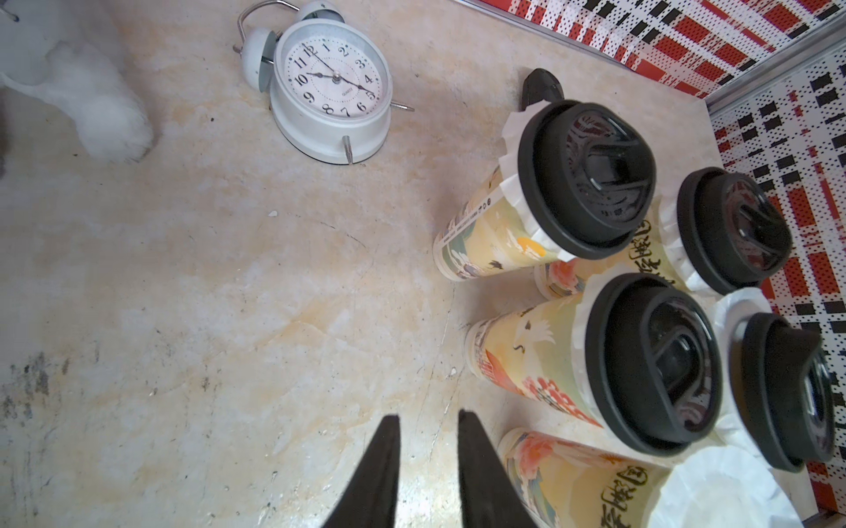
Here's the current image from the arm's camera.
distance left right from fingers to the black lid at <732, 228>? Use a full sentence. The lateral move that lines the hand up with the black lid at <732, 228> is 19.9 centimeters right.
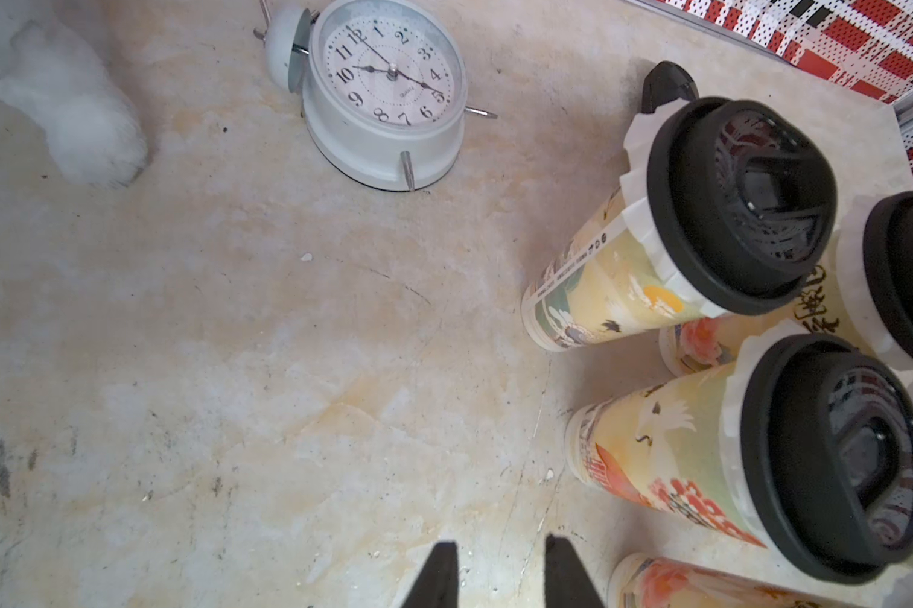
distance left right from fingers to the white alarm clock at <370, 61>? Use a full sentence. The lateral move that lines the hand up with the white alarm clock at <370, 61> is 8.7 centimeters left.
